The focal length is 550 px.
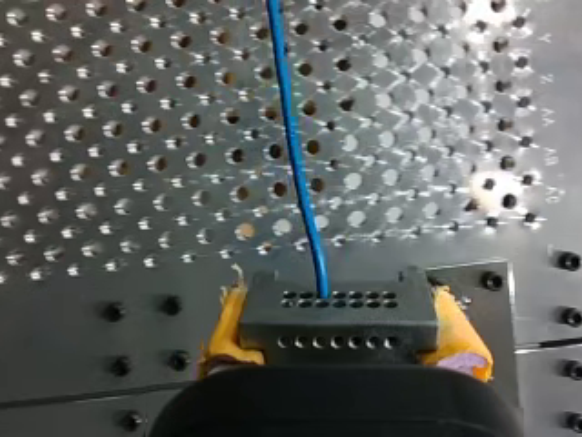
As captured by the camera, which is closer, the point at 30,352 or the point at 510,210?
the point at 510,210

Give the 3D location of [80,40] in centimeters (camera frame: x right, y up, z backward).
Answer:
(-10.5, 8.9, -28.8)

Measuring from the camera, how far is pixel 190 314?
0.30 metres

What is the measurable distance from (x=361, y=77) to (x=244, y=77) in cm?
6.0

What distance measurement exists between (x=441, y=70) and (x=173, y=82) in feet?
0.45

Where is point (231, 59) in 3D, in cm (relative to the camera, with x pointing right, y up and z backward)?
(-3.0, 8.1, -28.5)

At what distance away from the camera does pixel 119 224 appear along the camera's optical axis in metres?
0.29

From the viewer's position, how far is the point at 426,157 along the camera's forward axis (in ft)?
0.93

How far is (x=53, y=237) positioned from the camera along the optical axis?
29.8 centimetres

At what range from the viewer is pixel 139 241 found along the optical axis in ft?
0.97

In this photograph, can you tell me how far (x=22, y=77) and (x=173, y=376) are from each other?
0.567 feet

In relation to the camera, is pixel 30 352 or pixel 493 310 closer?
pixel 493 310

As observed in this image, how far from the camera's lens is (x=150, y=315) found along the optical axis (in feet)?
0.98

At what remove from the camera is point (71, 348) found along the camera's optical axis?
0.30m

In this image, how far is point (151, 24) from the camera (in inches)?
11.25

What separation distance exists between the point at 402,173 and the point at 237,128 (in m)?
0.09
